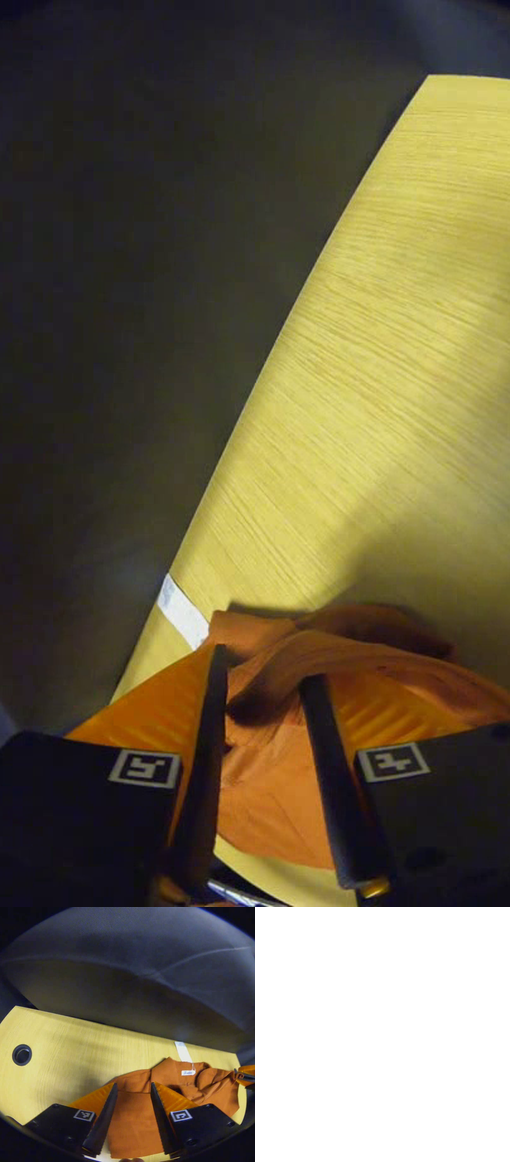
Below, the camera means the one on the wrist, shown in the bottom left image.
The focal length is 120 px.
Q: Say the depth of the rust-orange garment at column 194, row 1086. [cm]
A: About 22.1 centimeters.
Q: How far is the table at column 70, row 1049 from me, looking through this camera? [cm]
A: Around 20.9 centimeters.
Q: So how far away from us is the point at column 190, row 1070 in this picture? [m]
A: I'd say 0.240 meters.
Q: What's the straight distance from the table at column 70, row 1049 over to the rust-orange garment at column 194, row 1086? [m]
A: That's roughly 0.307 meters.
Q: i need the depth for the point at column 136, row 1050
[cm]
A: The point at column 136, row 1050 sits about 25.0 centimeters away.
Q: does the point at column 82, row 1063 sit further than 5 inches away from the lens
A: yes
